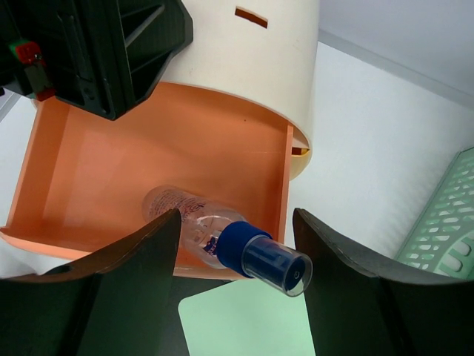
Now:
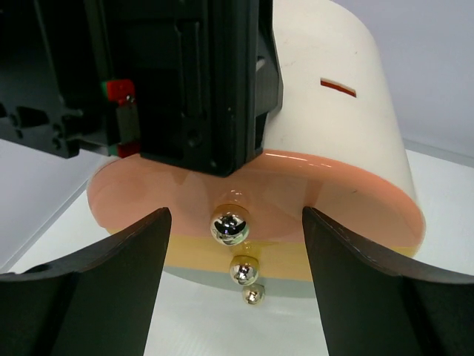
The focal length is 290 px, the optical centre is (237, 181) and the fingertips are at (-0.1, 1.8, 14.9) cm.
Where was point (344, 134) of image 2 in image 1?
[243, 68]
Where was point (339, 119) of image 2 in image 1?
[242, 53]
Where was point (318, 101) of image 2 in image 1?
[228, 33]
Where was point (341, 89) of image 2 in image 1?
[253, 19]
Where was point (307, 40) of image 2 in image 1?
out of view
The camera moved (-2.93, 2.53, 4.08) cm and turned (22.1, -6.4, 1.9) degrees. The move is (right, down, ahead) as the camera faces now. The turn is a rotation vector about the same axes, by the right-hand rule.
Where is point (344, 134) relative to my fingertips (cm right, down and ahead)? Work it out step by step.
In image 1: (243, 68)
Lens distortion: small
Without the rotation = (243, 68) rotated by (-22.1, 6.4, -1.9) degrees = (273, 184)
Parallax in x = 273 − 344 = -71 px
Pixels from centre = 273 − 237 = 36 px
Depth = (focal length × move right − pixels from centre × move ahead) / parallax = (290 × (-2.93) − 36 × 4.08) / (-71) = (-849.7 − 146.88) / (-71) = -996.58 / (-71) = 14.0 cm
Right of the camera = (x − centre x) × depth / focal length = (344 − 237) × 14.0 / 290 = 5.2 cm
Down from the camera = (y − centre y) × depth / focal length = (134 − 181) × 14.0 / 290 = -2.3 cm
From the fingertips = (right, down, depth) − fingertips = (5.2, -2.3, 14.0) − (-0.1, 1.8, 14.9) = (5.3, -4.1, -0.9) cm
Between the fingers? no
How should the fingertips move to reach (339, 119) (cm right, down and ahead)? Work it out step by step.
In image 1: (242, 53)
Lens distortion: small
Without the rotation = (242, 53) rotated by (-22.1, 6.4, -1.9) degrees = (271, 171)
Parallax in x = 271 − 339 = -68 px
Pixels from centre = 271 − 237 = 34 px
Depth = (focal length × move right − pixels from centre × move ahead) / parallax = (290 × (-2.93) − 34 × 4.08) / (-68) = (-849.7 − 138.72) / (-68) = -988.42 / (-68) = 14.5 cm
Right of the camera = (x − centre x) × depth / focal length = (339 − 237) × 14.5 / 290 = 5.1 cm
Down from the camera = (y − centre y) × depth / focal length = (119 − 181) × 14.5 / 290 = -3.1 cm
From the fingertips = (right, down, depth) − fingertips = (5.1, -3.1, 14.5) − (-0.1, 1.8, 14.9) = (5.2, -4.9, -0.4) cm
Between the fingers? no
